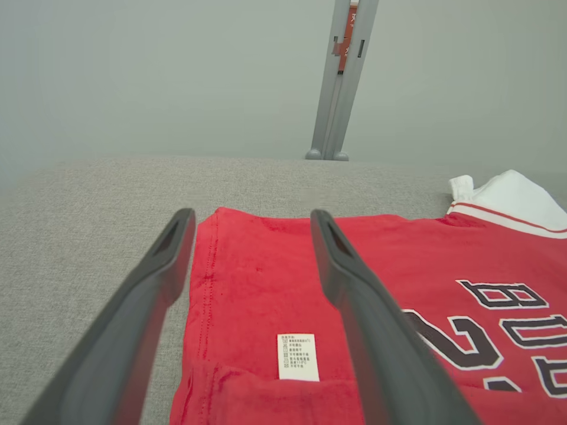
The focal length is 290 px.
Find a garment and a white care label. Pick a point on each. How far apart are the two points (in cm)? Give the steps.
Garment: at (502, 282), depth ≈ 24.6 cm
White care label: at (297, 355), depth ≈ 19.6 cm
Difference across the image ≈ 19.3 cm
Depth difference = 24.6 - 19.6 = 5.0 cm
Straight-line distance = sqrt(difference across the image^2 + depth difference^2) = sqrt(19.3^2 + 5.0^2) = 19.9 cm
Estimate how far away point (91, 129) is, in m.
0.732
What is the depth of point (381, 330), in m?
0.066
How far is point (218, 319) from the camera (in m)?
0.216
